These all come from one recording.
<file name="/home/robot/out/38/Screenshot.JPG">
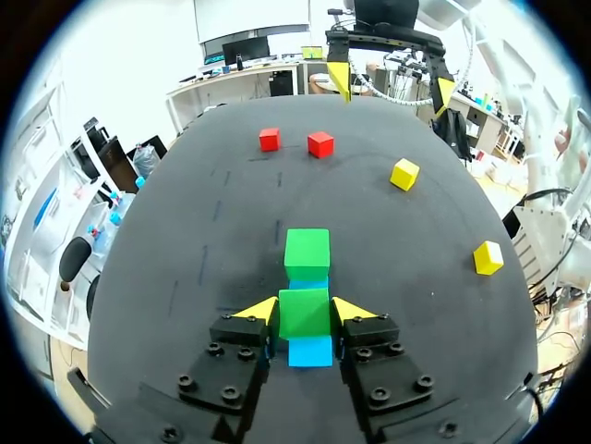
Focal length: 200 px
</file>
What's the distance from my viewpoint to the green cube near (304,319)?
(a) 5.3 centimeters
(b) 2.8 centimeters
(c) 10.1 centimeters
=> c
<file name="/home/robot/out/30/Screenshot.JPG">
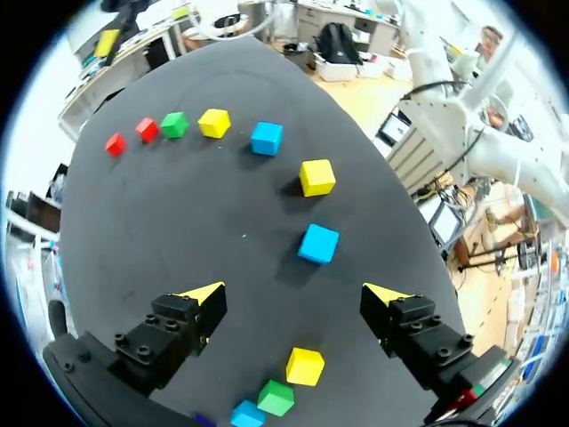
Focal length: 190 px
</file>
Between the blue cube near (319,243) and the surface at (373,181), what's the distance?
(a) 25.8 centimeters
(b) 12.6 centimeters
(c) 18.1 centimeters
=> b
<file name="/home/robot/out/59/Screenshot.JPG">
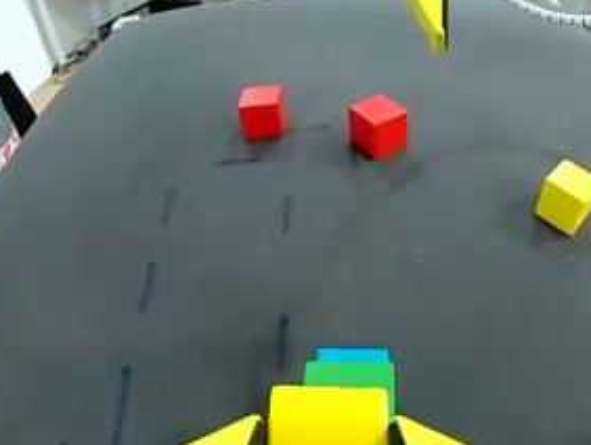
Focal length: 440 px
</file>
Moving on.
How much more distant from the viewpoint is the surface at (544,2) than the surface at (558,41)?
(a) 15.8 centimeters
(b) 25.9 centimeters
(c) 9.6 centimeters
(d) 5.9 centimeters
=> c
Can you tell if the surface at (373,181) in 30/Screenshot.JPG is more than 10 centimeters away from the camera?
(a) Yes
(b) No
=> a
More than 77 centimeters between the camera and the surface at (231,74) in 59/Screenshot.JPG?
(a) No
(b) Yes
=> a
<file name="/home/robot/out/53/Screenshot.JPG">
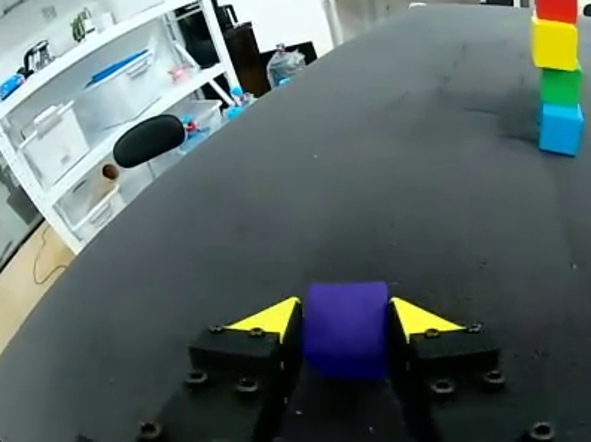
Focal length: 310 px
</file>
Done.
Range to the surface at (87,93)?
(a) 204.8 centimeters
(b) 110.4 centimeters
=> b
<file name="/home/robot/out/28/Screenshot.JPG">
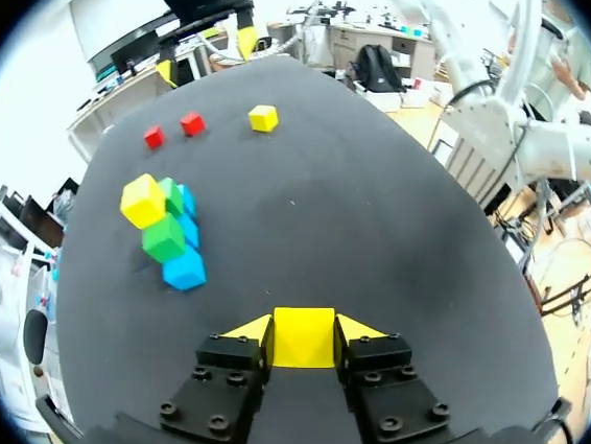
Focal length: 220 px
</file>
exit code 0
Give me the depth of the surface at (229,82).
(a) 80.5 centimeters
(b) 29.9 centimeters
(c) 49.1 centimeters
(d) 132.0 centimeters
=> c
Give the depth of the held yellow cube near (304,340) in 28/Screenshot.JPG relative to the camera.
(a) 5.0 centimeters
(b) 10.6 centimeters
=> b
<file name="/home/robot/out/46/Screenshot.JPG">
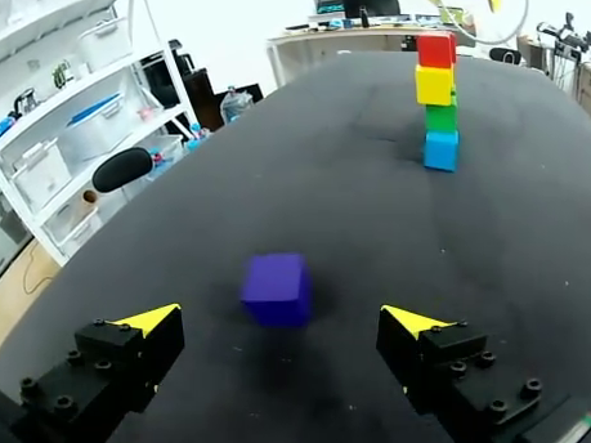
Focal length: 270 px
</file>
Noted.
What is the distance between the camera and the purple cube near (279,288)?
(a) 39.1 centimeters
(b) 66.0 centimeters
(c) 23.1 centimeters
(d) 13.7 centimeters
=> d
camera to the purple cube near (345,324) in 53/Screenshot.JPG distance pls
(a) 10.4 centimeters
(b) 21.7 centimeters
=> a
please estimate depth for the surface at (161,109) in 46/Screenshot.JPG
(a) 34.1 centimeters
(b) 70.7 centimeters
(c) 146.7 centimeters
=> c
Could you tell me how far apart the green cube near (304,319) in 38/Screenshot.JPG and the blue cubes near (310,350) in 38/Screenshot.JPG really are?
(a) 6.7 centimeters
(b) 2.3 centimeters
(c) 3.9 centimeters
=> c
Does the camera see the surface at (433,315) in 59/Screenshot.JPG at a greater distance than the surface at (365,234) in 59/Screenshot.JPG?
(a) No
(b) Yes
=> a
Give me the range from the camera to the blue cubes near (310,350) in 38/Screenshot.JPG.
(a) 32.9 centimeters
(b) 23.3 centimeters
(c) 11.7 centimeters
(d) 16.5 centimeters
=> c
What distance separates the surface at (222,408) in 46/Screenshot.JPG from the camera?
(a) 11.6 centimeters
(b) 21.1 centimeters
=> a
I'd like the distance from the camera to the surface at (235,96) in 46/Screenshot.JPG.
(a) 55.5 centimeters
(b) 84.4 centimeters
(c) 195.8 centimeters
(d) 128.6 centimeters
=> c
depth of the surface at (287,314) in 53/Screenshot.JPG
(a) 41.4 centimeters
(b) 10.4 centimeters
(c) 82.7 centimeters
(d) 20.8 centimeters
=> b
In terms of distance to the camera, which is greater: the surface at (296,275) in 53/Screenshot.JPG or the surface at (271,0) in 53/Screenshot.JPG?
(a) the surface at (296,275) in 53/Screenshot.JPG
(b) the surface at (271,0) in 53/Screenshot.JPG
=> b
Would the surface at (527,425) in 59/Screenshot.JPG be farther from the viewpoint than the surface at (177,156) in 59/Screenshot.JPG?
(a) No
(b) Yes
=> a
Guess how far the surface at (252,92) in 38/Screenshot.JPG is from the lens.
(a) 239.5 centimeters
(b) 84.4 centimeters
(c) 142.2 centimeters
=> a
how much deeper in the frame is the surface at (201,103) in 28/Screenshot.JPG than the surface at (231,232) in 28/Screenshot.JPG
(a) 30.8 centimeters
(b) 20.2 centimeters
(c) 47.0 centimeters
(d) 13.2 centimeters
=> b
